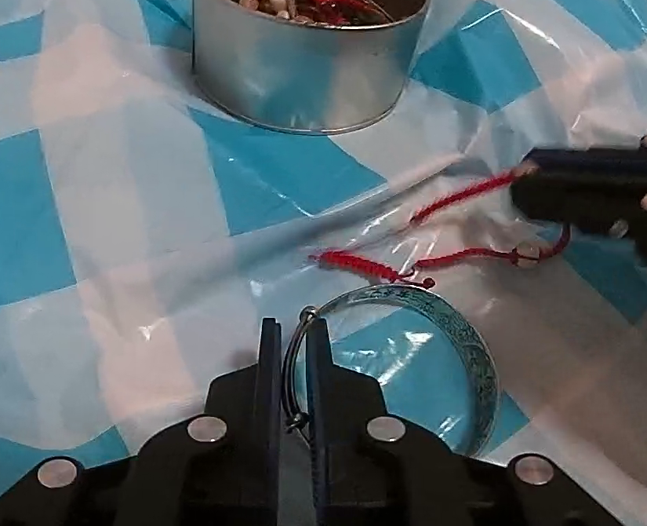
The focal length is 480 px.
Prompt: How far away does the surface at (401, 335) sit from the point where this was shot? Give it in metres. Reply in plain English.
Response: Measured from the camera, the surface at (401, 335) is 0.151 m away.

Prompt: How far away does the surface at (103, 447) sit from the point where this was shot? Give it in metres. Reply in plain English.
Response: Measured from the camera, the surface at (103, 447) is 0.121 m away.

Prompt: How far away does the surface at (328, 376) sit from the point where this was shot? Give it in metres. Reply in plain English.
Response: Measured from the camera, the surface at (328, 376) is 0.100 m away.

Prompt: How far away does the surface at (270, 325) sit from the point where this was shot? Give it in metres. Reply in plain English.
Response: Measured from the camera, the surface at (270, 325) is 0.119 m away.

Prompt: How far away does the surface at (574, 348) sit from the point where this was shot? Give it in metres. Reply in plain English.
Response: Measured from the camera, the surface at (574, 348) is 0.150 m away.

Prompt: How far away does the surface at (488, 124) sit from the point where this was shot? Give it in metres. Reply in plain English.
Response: Measured from the camera, the surface at (488, 124) is 0.176 m away.

